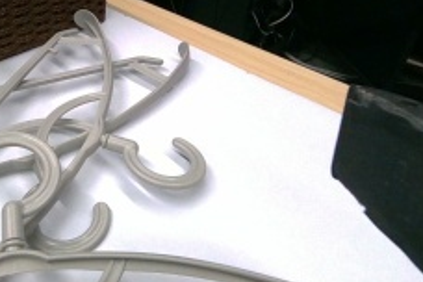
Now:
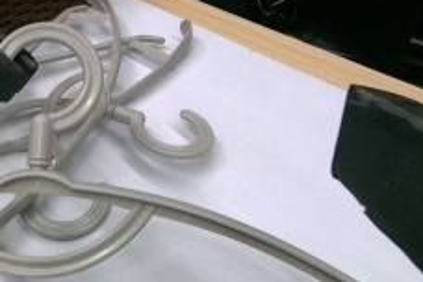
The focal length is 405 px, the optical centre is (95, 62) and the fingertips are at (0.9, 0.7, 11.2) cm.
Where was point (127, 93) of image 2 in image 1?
[123, 116]
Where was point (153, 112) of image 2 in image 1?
[146, 137]
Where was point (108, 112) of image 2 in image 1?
[101, 141]
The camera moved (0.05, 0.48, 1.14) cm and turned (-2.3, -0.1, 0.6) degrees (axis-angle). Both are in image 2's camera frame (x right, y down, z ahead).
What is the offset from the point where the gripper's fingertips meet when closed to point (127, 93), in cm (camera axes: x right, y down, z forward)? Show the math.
Match in image 1: (123, 116)
Lens distortion: small
With the camera's turn undone = (123, 116) rotated by (2.3, 0.1, -0.6) degrees = (124, 99)
Shift in y = 99 - 93 = 6 px, too small to triangulate
Depth ~ 36.6 cm
Right of the camera = (x - centre x) * depth / focal length = (127 - 95) * 36.6 / 405 = 2.9 cm
Down from the camera = (y - centre y) * depth / focal length = (93 - 62) * 36.6 / 405 = 2.8 cm
From the fingertips = (right, down, depth) - fingertips = (2.9, 2.8, 36.6) - (0.9, 0.7, 11.2) = (2.0, 2.1, 25.4) cm
Is that point where the fingertips would close? no
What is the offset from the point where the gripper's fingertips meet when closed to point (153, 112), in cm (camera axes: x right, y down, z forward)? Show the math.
Match in image 1: (146, 137)
Lens distortion: small
With the camera's turn undone = (146, 137) rotated by (2.3, 0.1, -0.6) degrees = (147, 120)
Shift in y = 120 - 112 = 8 px, too small to triangulate
Depth ~ 35.8 cm
Right of the camera = (x - centre x) * depth / focal length = (153 - 95) * 35.8 / 405 = 5.1 cm
Down from the camera = (y - centre y) * depth / focal length = (112 - 62) * 35.8 / 405 = 4.4 cm
From the fingertips = (right, down, depth) - fingertips = (5.1, 4.4, 35.8) - (0.9, 0.7, 11.2) = (4.2, 3.7, 24.6) cm
Is that point where the fingertips would close? no
